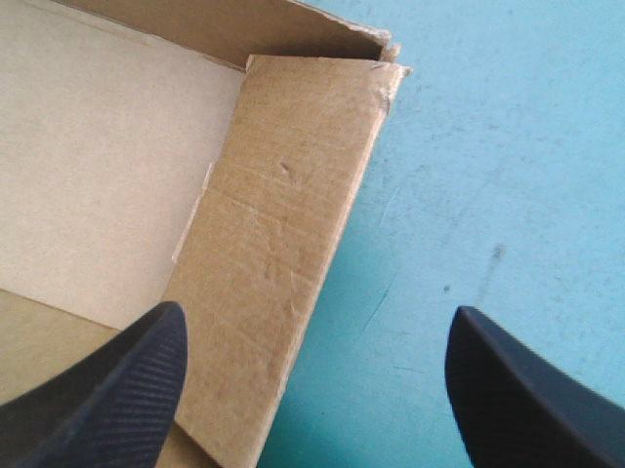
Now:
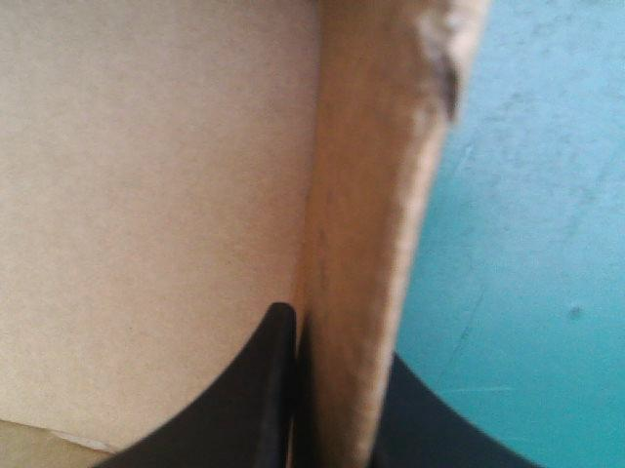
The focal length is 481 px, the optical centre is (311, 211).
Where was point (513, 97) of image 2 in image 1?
[421, 166]
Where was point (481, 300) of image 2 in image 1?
[396, 274]
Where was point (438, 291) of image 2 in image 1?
[374, 265]
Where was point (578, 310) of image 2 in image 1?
[447, 287]
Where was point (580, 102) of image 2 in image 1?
[452, 174]
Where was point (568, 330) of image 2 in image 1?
[441, 299]
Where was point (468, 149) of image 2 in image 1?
[397, 188]
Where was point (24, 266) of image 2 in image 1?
[138, 213]
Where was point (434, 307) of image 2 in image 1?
[370, 275]
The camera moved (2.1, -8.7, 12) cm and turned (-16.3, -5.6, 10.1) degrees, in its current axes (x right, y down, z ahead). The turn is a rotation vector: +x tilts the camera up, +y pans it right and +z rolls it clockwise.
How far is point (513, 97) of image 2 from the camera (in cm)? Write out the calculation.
In image 1: (421, 166)
Lens distortion: small
Without the rotation = (421, 166) rotated by (16.3, 5.6, -10.1) degrees = (459, -9)
Parallax in y = -9 - 97 = -106 px
Pixels from centre = -9 - 211 = -220 px
Depth = (focal length · move down - pixels from centre · move ahead) / parallax = (481 · (-8.7) - (-220) · 12) / (-106) = (-4184.7 - (-2640)) / (-106) = -1544.7 / (-106) = 14.6 cm
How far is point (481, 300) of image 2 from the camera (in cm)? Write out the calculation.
In image 1: (396, 274)
Lens distortion: small
Without the rotation = (396, 274) rotated by (16.3, 5.6, -10.1) degrees = (444, 116)
Parallax in y = 116 - 300 = -184 px
Pixels from centre = 116 - 211 = -95 px
Depth = (focal length · move down - pixels from centre · move ahead) / parallax = (481 · (-8.7) - (-95) · 12) / (-184) = (-4184.7 - (-1140)) / (-184) = -3044.7 / (-184) = 16.5 cm
